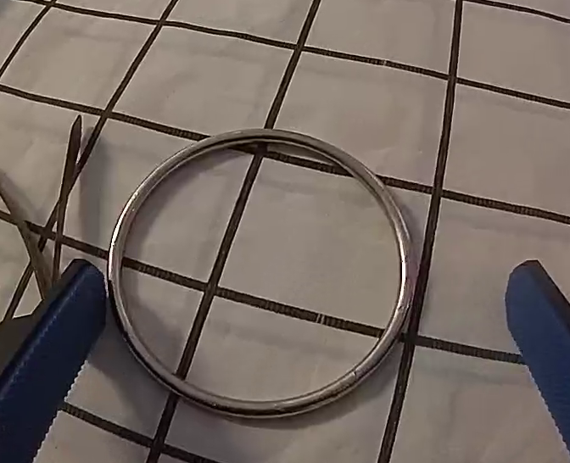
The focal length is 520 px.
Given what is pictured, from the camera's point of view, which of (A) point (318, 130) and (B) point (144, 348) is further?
(A) point (318, 130)

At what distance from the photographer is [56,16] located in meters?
0.17

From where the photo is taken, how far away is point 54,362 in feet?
0.29

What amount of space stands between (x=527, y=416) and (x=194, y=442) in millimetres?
75

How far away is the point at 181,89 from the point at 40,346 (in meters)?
0.09

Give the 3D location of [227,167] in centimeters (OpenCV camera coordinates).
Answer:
(-1.5, -1.7, 13.8)

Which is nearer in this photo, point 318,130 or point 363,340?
point 363,340

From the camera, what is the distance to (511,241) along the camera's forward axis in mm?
126

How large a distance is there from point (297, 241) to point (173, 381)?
4.5 cm

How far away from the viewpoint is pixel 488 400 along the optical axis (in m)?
0.11

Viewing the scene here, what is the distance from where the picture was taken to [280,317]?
0.397ft

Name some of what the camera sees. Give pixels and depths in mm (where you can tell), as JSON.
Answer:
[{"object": "thin brown hair clip", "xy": [16, 214], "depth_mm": 131}, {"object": "large silver bangle", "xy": [258, 273]}]

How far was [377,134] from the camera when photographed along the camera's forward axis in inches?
5.53

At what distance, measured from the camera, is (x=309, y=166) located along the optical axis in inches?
5.41

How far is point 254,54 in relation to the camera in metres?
0.15

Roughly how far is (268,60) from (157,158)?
4.6cm

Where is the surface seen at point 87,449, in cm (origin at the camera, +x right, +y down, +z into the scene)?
(-4.5, 5.2, 10.8)
